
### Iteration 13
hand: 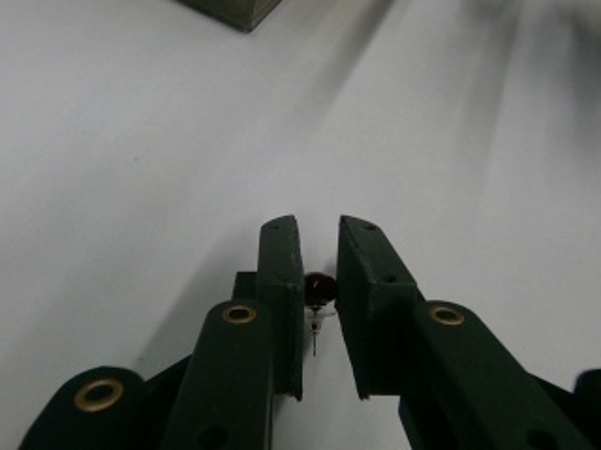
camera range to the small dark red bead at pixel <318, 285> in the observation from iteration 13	102 mm

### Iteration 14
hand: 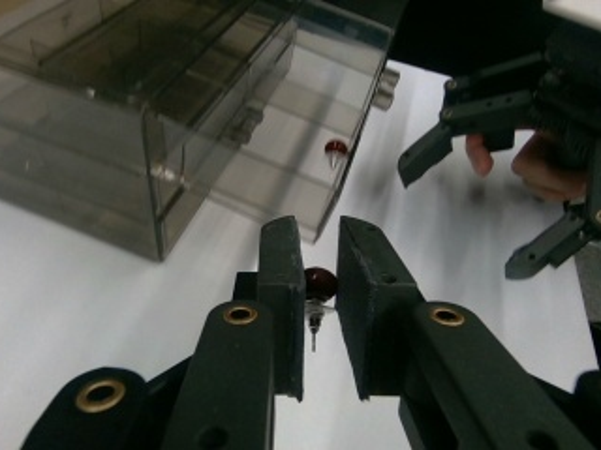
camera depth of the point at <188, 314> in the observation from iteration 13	115 mm
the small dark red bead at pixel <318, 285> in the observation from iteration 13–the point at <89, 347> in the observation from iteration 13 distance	62 mm
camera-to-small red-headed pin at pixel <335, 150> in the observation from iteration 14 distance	196 mm
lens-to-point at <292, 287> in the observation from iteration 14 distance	77 mm
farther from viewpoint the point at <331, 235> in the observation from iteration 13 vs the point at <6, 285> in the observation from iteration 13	the point at <331, 235> in the observation from iteration 13
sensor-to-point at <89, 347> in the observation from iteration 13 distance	104 mm
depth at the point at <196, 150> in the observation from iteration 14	159 mm
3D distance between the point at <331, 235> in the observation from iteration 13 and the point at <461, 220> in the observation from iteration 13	54 mm
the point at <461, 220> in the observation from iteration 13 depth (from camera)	158 mm
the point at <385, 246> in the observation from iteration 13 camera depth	87 mm
